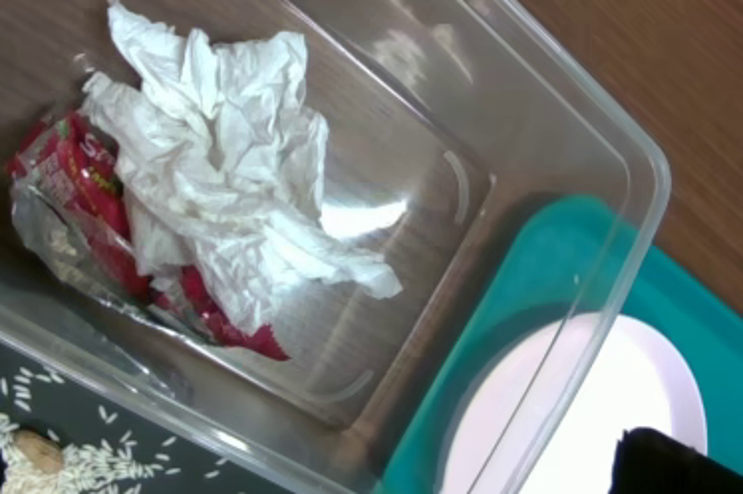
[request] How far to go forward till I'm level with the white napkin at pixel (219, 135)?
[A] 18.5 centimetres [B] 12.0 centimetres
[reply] A
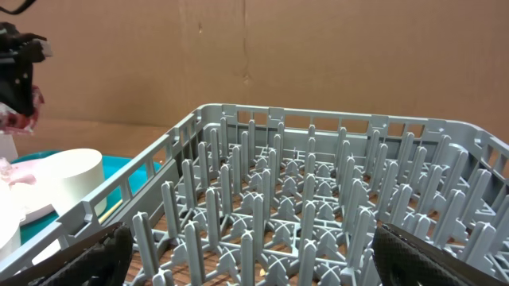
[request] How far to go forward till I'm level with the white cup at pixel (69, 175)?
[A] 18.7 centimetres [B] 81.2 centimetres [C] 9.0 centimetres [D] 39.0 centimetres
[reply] A
